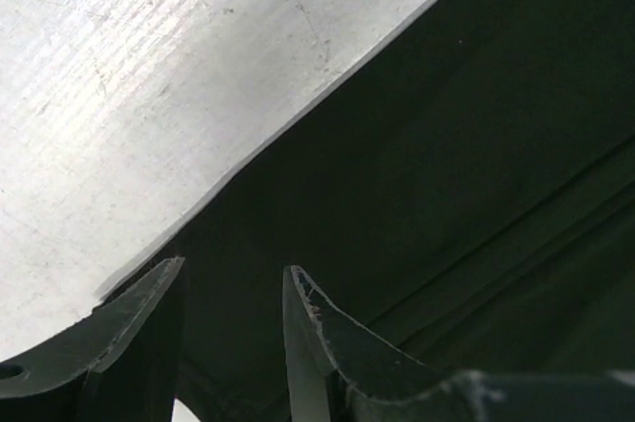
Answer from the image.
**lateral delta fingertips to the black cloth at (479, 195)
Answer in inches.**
Estimate: 3.8 inches to the right.

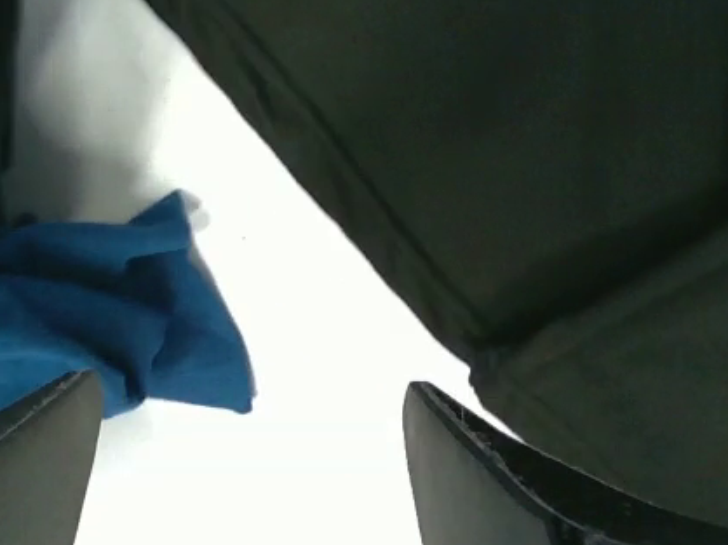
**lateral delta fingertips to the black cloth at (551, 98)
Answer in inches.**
Estimate: 3.1 inches to the right.

